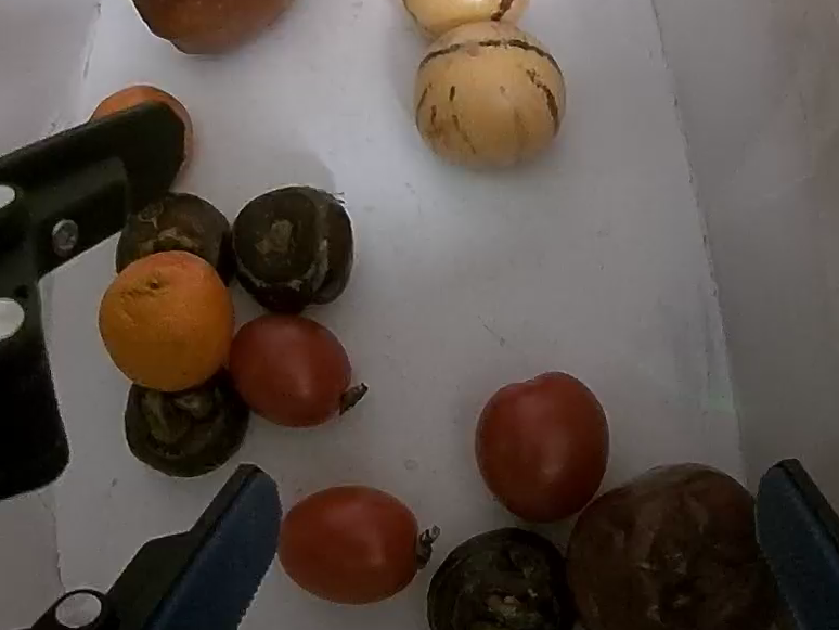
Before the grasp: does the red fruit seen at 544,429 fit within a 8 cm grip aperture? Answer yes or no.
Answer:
yes
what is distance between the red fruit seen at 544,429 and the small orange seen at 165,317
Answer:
approx. 10.5 cm
